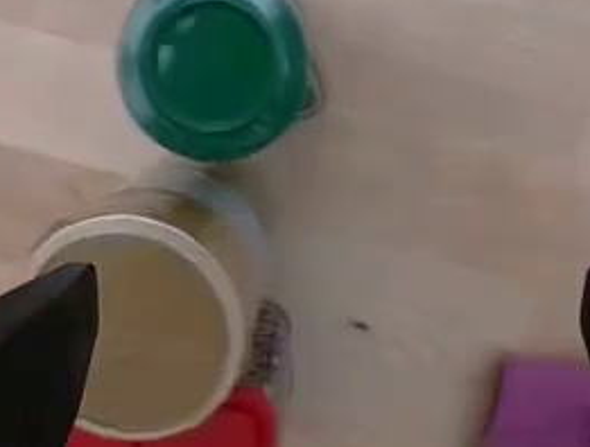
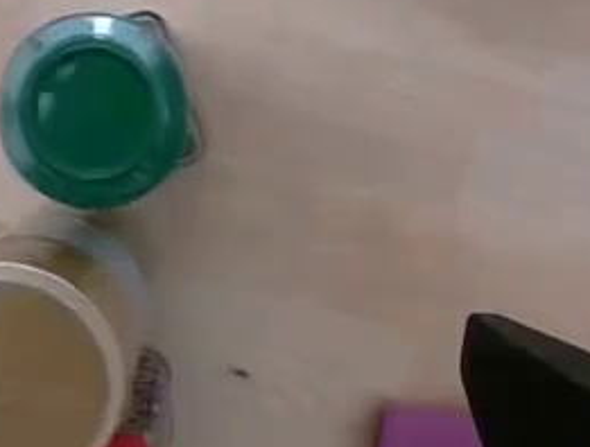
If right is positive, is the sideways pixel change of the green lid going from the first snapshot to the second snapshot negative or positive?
negative
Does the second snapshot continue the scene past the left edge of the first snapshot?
no
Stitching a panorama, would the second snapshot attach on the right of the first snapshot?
yes
